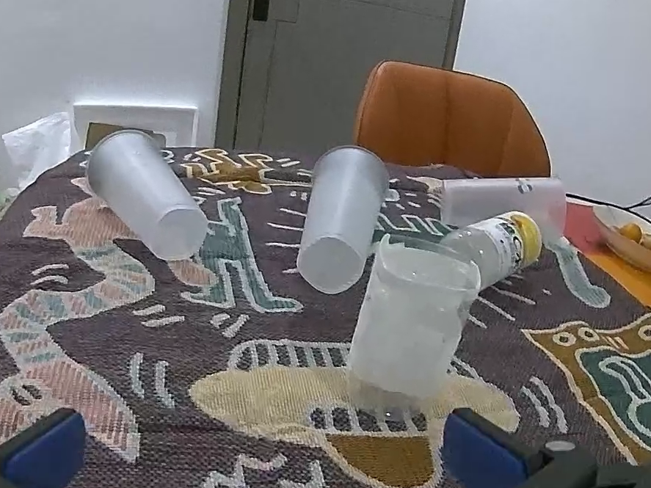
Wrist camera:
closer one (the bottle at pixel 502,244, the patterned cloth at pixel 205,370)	patterned cloth
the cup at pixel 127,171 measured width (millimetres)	63
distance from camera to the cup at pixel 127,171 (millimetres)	491
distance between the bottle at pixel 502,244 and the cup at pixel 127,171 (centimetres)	35.6
